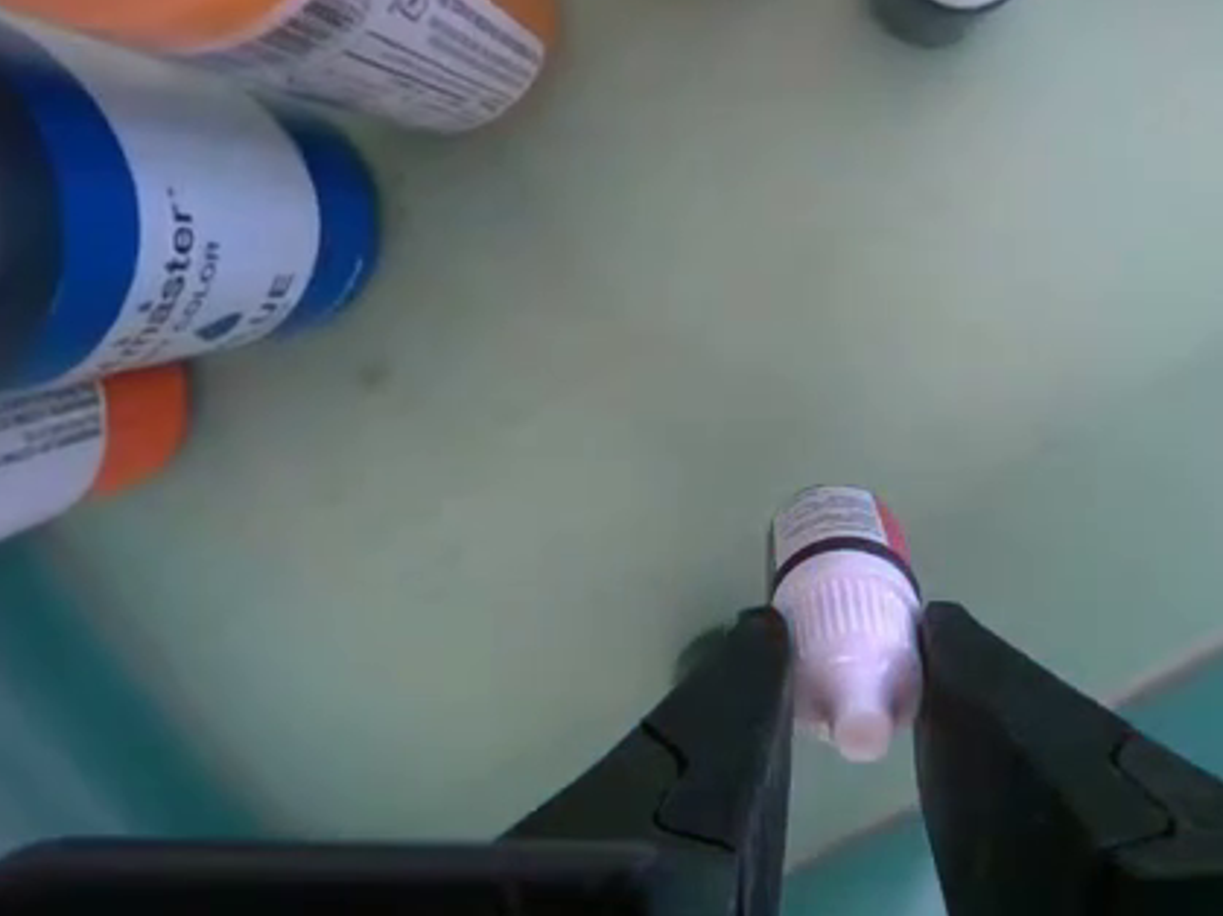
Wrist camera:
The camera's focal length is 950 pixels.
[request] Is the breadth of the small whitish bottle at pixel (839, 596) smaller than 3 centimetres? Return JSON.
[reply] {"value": true}
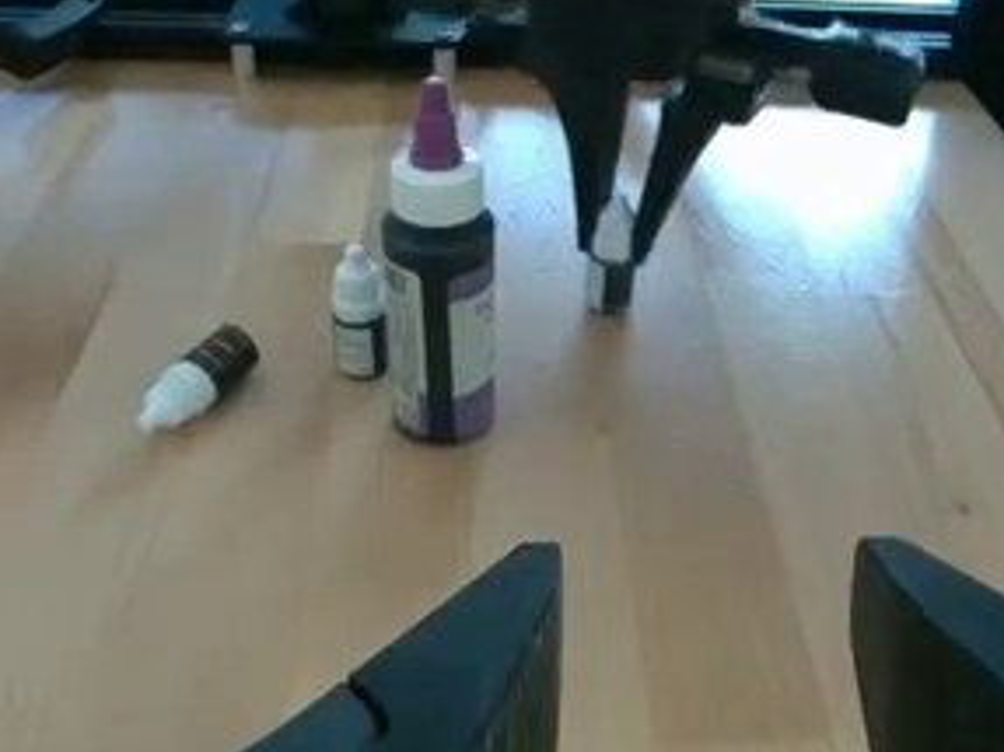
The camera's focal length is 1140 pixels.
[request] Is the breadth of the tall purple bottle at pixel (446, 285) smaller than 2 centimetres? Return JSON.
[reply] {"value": false}
